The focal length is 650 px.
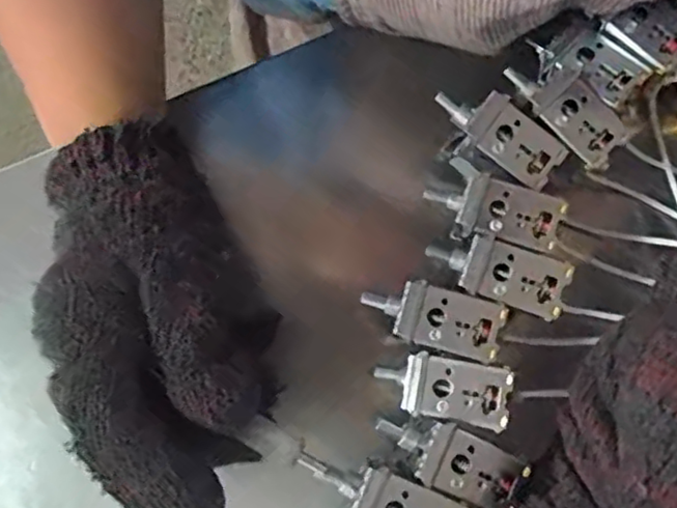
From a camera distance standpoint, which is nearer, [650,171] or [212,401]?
[212,401]

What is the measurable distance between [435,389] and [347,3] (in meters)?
0.163

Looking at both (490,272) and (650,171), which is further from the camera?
(650,171)

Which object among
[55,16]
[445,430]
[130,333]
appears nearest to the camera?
[130,333]

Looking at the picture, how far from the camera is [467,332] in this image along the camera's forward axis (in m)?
0.241

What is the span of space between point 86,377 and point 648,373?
176 mm

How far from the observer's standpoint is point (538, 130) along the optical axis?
0.256 m

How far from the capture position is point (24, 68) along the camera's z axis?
0.304 m

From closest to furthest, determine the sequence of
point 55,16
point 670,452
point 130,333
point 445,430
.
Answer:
point 670,452 → point 130,333 → point 445,430 → point 55,16

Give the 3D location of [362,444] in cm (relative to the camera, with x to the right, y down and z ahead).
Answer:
(2.0, 16.1, 55.3)

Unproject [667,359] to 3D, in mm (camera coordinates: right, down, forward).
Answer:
(103, 33, 204)

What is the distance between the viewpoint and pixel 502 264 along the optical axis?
0.246 metres

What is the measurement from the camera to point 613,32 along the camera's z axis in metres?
0.262

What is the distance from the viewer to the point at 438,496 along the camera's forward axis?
0.227 m

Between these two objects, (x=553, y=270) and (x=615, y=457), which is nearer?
(x=615, y=457)

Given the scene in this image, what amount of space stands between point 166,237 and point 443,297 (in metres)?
0.102

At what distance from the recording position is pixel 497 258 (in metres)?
0.247

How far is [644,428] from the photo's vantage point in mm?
196

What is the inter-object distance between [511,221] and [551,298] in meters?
0.032

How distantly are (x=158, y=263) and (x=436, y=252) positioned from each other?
11.3 centimetres

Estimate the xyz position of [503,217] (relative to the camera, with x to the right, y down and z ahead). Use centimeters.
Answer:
(6.3, -1.4, 25.0)

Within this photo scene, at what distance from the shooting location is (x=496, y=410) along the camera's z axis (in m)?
0.234

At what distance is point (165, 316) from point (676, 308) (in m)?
0.170
